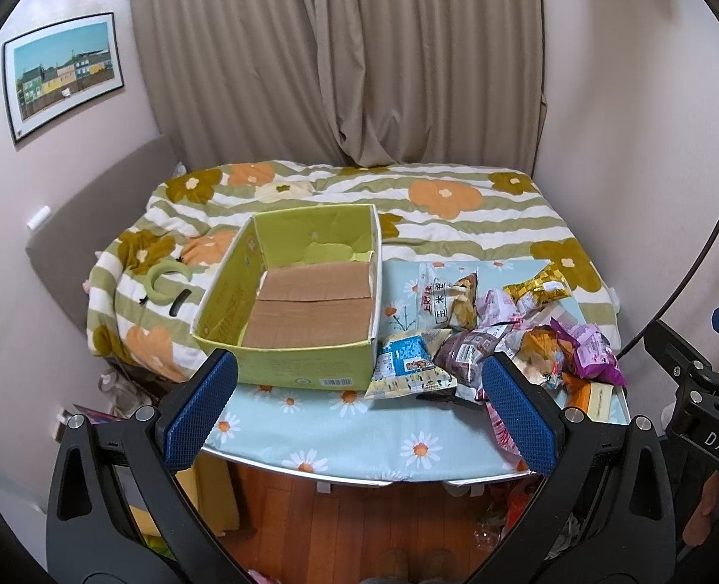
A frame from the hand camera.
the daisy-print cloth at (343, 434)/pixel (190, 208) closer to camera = The daisy-print cloth at (343, 434).
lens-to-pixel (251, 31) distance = 90.8 cm.
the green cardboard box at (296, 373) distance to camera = 35.8 cm.
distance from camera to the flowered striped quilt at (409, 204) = 107.2 cm.
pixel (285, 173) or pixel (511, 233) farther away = Pixel (285, 173).
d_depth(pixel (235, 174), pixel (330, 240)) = 67.3 cm.
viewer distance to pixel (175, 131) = 123.8 cm.
